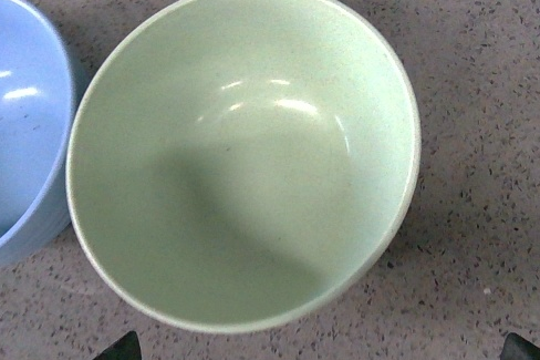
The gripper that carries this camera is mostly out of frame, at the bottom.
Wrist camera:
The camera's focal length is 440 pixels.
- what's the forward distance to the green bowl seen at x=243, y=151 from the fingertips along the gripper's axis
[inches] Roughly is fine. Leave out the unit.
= 5
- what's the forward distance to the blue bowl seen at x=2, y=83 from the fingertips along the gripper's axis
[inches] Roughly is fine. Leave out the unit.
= 7
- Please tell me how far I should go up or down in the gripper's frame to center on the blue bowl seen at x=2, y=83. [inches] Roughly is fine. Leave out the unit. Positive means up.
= 1
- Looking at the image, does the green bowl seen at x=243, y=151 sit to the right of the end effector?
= Nope.
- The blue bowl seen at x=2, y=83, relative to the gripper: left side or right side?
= left
